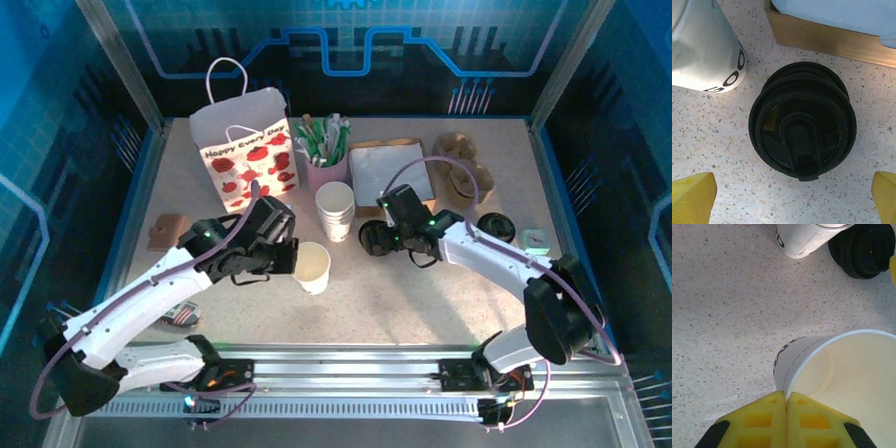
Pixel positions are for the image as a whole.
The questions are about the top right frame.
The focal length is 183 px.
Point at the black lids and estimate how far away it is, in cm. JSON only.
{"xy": [801, 121], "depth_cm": 13.3}
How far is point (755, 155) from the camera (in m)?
0.187
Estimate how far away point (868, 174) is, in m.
0.173
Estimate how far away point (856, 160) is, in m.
0.175
